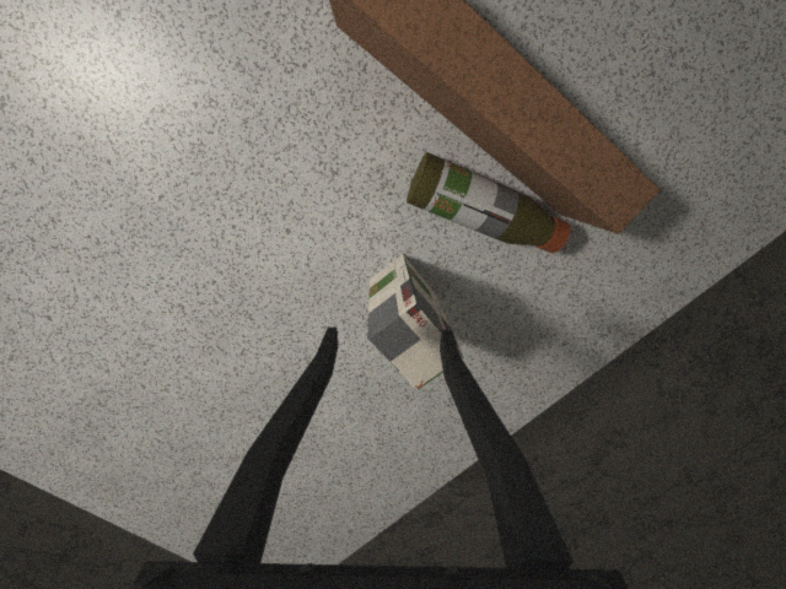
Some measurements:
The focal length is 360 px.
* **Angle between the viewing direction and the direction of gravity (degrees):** 22
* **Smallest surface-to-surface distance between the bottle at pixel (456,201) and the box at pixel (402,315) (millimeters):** 47
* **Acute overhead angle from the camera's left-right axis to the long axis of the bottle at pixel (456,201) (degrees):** 22
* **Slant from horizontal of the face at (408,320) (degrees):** 0
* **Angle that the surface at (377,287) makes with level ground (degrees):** 90
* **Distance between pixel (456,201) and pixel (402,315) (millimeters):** 111
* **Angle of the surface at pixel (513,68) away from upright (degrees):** 90
